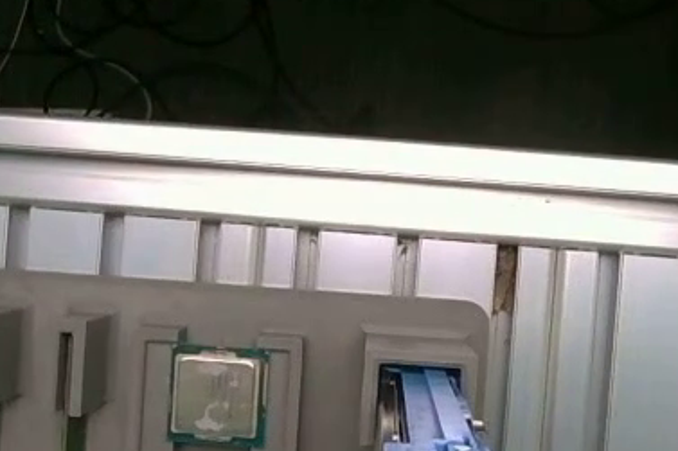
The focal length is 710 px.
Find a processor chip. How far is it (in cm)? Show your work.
Location: (218, 383)
Endpoints: (216, 443), (219, 348)
Size in pixels = sqrt((219 - 216)**2 + (443 - 348)**2) = 95 px
True size ~ 3.6 cm
Distance = focal length * true size / size in pixels = 710 * 3.6 / 95 = 26.9 cm
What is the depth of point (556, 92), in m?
1.108
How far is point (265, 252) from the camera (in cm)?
28.5
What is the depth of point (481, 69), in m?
1.110
